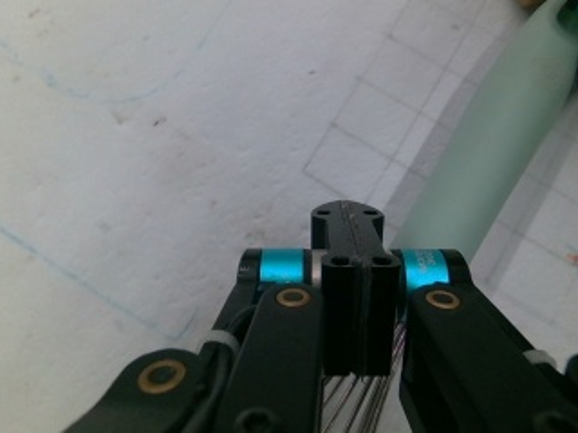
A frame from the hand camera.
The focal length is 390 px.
**Tell me the distance from the camera to the handle at (501,143). Report lengths in inches.**
4.0 inches

**Tell me the distance from the camera to point (235,156). Report lengths in inches.**
5.4 inches

**Tell me the distance from the camera to point (159,127). Report lengths in inches.**
5.5 inches

**Tell me the distance from the camera to point (188,76). Report lengths in inches.**
5.6 inches

**Tell me the distance from the camera to point (441,392). Report lengths in inches.**
2.4 inches

